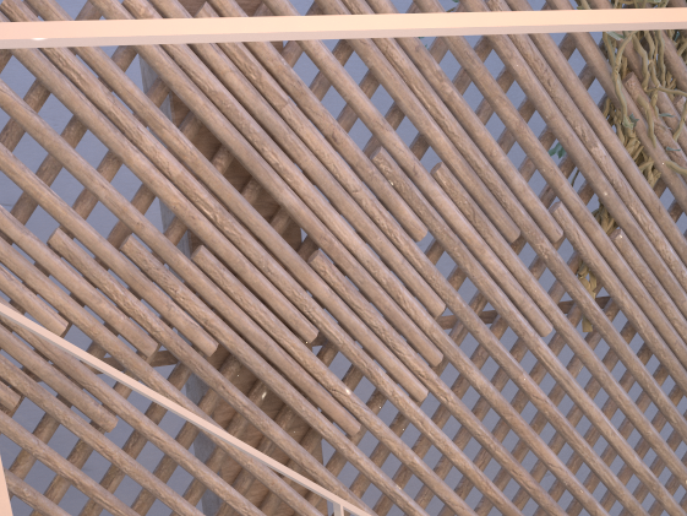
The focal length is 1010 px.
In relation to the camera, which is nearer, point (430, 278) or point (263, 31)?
point (263, 31)

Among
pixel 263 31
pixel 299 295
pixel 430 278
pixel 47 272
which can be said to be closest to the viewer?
pixel 263 31

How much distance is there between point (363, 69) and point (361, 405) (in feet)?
6.37

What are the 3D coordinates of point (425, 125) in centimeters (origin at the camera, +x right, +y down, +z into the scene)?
(16, -23, 234)

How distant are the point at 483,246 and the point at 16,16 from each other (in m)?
1.00

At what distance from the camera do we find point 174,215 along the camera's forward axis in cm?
213

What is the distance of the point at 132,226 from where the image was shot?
6.59ft

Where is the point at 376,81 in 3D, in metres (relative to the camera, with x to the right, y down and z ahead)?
(0.06, -0.31, 2.36)

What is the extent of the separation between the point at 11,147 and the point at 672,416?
165 cm

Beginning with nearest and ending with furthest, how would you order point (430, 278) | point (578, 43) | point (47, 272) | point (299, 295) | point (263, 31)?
point (263, 31) → point (47, 272) → point (299, 295) → point (430, 278) → point (578, 43)

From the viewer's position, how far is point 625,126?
262 cm

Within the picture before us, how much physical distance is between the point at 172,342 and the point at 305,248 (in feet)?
1.23

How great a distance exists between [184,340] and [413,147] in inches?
24.1

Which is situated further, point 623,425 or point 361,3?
point 623,425

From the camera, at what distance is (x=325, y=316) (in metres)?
2.19

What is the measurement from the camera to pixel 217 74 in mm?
2137

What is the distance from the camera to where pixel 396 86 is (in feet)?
7.58

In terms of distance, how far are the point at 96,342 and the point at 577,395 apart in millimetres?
1156

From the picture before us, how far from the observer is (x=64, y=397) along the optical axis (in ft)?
6.27

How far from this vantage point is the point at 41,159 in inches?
138

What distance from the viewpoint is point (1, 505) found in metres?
0.50

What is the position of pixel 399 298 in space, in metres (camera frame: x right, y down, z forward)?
(0.12, 0.08, 2.28)

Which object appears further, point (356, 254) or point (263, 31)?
point (356, 254)
